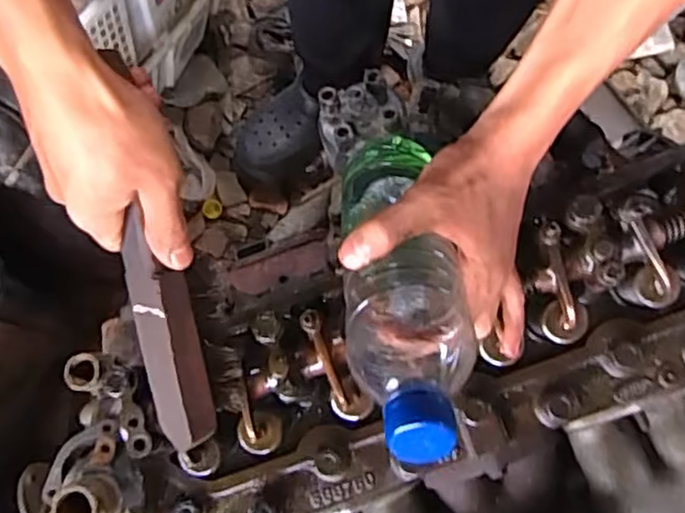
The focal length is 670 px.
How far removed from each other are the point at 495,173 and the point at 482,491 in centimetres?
26.2

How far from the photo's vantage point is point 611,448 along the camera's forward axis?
48.2cm

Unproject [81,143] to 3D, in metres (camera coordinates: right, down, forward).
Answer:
(-0.132, -0.057, 0.341)

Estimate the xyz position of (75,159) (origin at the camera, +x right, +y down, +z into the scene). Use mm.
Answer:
(-137, -50, 346)

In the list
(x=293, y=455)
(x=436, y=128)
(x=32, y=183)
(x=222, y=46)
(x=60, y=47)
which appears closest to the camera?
(x=60, y=47)

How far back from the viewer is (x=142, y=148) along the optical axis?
0.35 metres

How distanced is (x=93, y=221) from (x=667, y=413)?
16.26 inches

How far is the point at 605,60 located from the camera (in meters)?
0.33

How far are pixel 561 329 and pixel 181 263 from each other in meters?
0.25

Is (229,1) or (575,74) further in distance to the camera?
(229,1)

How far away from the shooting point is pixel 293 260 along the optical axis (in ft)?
2.17

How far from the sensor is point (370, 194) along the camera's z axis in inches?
15.74

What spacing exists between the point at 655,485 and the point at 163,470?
0.35 meters

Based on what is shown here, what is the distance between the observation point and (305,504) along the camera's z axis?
485 millimetres

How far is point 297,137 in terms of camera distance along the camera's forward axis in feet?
3.50

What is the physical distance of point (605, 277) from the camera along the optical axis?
42.5 centimetres

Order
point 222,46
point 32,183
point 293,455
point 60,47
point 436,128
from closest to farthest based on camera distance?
point 60,47, point 293,455, point 436,128, point 32,183, point 222,46

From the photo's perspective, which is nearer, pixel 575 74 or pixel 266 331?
pixel 575 74

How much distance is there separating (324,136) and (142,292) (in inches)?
8.19

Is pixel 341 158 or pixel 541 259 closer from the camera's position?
pixel 541 259

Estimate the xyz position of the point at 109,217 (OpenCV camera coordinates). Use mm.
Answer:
(-129, -22, 374)

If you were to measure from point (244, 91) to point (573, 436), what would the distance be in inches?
33.68

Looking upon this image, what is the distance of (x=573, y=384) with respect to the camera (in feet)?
1.58
